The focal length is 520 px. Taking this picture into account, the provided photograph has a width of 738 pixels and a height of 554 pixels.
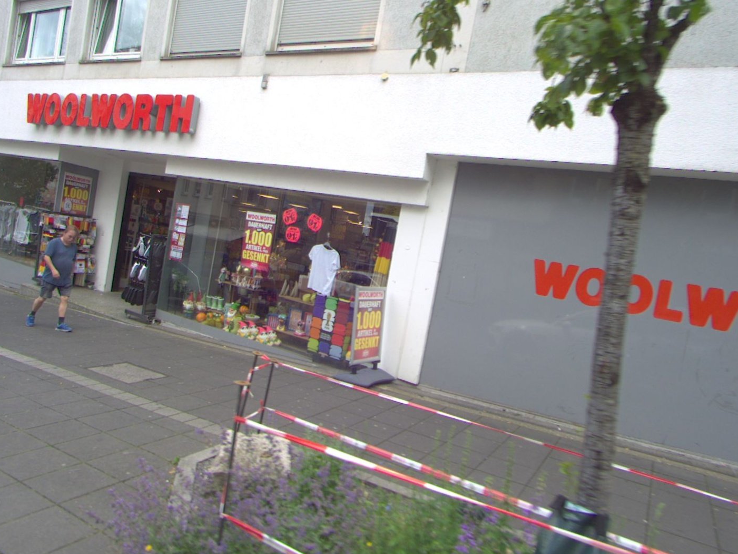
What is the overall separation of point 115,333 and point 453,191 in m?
5.42

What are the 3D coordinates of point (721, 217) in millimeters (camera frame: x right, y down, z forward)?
(3413, -550, 5175)

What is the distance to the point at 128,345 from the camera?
7.13 meters

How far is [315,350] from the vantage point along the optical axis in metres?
7.43

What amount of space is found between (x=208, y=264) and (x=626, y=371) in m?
8.37

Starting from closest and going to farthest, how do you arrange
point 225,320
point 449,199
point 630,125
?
1. point 630,125
2. point 449,199
3. point 225,320

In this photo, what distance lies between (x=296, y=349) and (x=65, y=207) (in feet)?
21.2

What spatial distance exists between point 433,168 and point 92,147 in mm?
6867

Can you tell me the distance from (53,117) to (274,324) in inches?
243

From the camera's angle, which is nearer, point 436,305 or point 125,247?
point 436,305

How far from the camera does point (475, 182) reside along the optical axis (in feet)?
21.0

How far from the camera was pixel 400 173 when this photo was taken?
650cm

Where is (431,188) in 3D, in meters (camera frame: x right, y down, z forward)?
(0.78, -1.07, 6.59)

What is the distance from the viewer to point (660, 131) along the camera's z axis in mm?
2019

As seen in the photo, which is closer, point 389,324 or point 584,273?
point 584,273

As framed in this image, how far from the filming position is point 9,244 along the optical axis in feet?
44.5

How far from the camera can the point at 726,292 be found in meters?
5.14

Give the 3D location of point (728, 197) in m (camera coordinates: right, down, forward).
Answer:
(3.47, -0.74, 5.17)

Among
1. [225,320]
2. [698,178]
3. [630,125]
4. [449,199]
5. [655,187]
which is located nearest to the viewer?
[655,187]

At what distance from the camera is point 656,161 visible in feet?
6.83

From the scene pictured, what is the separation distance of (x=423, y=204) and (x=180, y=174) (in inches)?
177

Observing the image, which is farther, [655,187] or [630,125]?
[630,125]

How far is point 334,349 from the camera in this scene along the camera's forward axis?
7.28 metres
